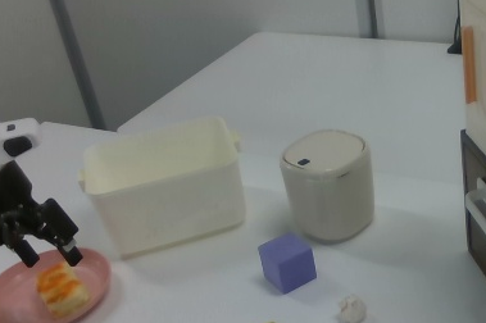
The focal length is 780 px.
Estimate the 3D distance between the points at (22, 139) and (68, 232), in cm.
13.9
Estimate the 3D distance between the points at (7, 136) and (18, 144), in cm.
1.7
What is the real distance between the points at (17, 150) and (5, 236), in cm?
15.2
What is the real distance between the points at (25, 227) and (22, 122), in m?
0.142
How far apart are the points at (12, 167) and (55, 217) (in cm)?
8.5
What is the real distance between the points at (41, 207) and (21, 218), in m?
0.048
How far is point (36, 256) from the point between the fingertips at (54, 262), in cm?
4.4
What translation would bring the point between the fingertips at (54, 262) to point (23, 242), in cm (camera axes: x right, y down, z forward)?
-4.7, -2.7, 0.7
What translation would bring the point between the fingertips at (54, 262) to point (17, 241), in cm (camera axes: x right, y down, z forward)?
-5.3, -3.0, 0.0
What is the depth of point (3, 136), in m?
0.991
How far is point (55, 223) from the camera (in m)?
1.038
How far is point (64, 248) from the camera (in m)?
1.071
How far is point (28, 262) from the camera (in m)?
1.132
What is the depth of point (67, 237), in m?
1.049
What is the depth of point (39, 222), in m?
1.064
